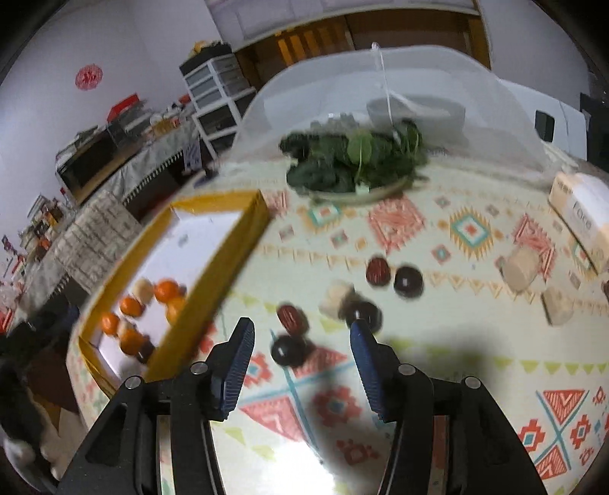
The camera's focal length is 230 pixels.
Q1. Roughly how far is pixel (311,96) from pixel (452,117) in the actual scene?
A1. About 0.307m, straight-line.

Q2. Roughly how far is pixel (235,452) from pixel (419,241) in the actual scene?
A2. About 0.264m, straight-line.

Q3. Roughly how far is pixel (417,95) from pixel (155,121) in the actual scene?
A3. About 1.628m, straight-line.

